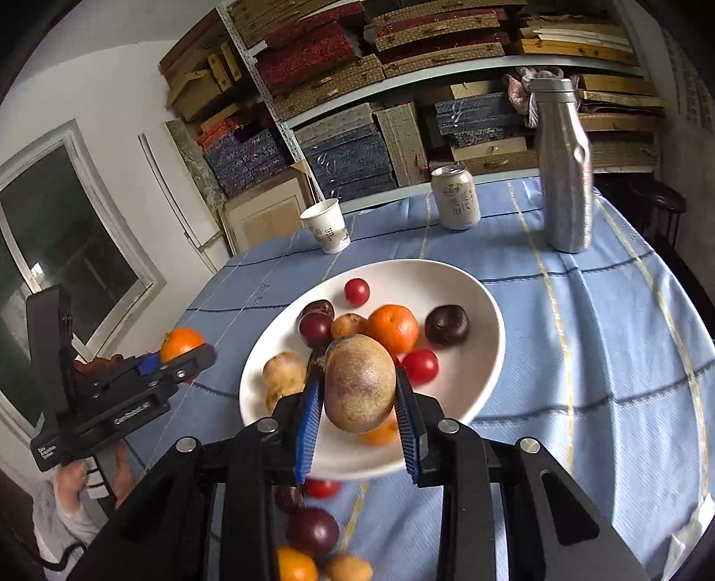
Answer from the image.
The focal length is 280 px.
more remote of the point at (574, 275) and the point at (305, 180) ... The point at (305, 180)
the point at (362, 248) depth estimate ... 46.2 centimetres
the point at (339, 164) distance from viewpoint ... 121.5 centimetres
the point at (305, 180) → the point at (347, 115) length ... 38.0 centimetres
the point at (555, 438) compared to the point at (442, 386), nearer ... The point at (555, 438)
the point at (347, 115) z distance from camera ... 104.5 centimetres
